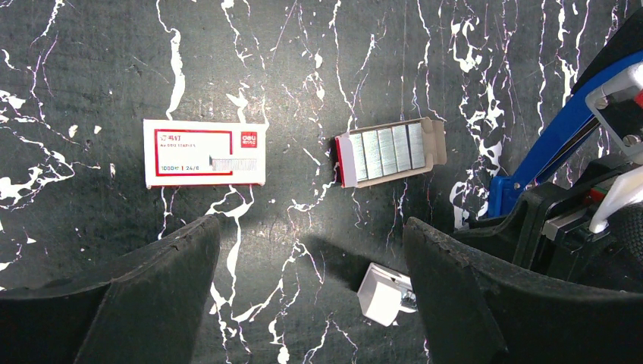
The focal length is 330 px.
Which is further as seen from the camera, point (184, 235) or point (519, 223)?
point (519, 223)

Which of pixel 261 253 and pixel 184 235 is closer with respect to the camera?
pixel 184 235

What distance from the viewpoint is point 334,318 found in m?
0.255

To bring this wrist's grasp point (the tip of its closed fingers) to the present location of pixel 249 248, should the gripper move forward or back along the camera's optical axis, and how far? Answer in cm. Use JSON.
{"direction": "forward", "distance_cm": 7.5}

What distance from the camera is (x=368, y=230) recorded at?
0.256 m

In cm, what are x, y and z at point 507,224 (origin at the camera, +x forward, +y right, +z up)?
(19.2, 11.3, -2.3)

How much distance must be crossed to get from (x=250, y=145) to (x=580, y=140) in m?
0.244

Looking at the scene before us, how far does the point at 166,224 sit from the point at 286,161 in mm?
86

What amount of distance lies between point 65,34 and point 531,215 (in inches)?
10.52

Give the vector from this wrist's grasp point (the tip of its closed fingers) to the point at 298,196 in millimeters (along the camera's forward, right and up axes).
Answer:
(83, -10, 10)

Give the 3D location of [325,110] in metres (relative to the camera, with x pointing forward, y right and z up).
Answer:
(0.232, 0.007, 0.053)

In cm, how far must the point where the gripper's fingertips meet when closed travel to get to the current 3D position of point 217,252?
4.3

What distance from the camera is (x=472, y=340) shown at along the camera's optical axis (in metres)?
0.083

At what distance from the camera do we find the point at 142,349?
0.084 meters

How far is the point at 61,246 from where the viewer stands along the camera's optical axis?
0.607 feet

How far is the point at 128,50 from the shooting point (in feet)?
0.609

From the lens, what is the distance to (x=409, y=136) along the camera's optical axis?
25.2 centimetres

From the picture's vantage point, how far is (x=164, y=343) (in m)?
0.096

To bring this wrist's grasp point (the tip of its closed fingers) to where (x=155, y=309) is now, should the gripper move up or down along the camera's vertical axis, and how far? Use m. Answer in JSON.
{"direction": "down", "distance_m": 0.017}

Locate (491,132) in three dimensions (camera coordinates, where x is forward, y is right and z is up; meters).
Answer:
(0.290, 0.157, 0.047)

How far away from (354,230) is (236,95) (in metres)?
0.129

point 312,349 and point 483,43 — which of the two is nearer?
point 312,349

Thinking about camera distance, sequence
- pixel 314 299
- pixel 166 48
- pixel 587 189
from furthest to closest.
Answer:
pixel 314 299
pixel 166 48
pixel 587 189

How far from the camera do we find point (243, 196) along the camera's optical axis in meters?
0.219

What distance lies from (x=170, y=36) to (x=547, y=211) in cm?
22.8

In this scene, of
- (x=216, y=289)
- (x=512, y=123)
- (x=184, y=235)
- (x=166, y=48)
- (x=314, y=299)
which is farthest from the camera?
(x=512, y=123)

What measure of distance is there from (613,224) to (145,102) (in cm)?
26.1
